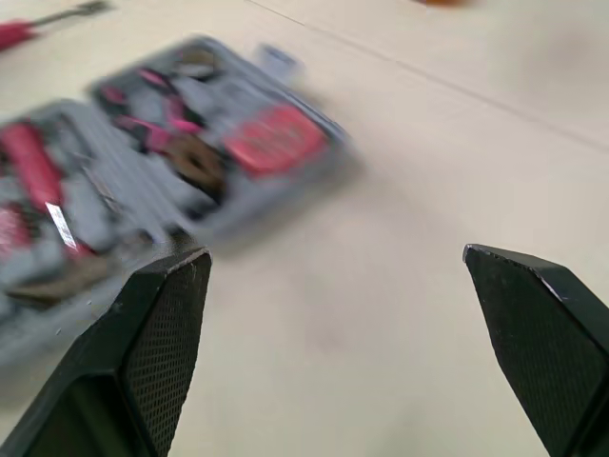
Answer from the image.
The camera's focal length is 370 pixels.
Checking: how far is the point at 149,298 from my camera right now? approximately 66 mm
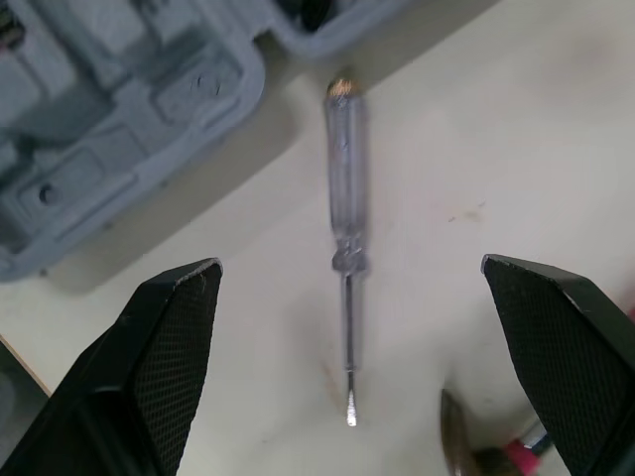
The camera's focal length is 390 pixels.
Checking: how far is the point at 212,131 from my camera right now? approximately 132 mm
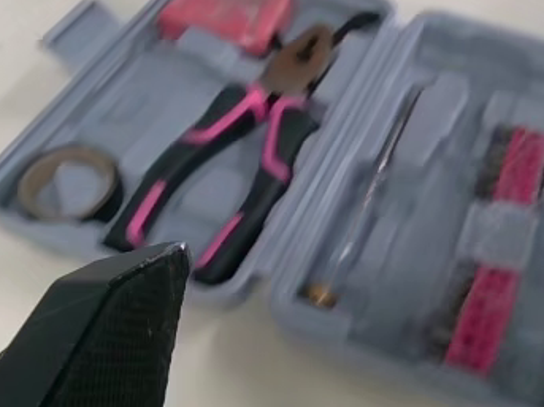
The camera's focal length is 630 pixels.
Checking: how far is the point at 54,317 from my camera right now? approximately 72 mm
